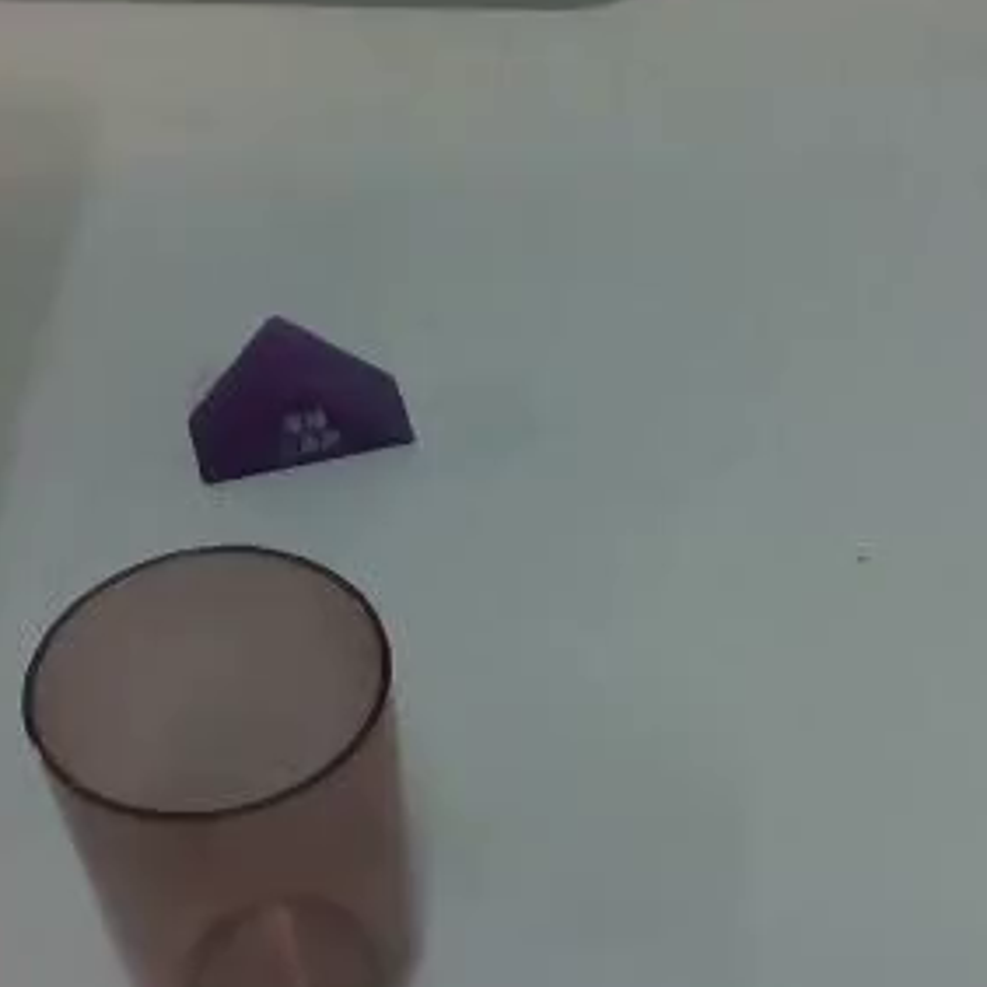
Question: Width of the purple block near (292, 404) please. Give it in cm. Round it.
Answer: Close to 4 cm.

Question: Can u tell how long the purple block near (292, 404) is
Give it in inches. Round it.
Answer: I'd say 2 in.

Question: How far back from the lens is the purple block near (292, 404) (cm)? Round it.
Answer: Approximately 58 cm.

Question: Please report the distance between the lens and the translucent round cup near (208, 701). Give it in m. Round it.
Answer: I'd estimate 0.45 m.

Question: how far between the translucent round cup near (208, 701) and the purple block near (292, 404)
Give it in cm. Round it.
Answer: Straight line: 15 cm.

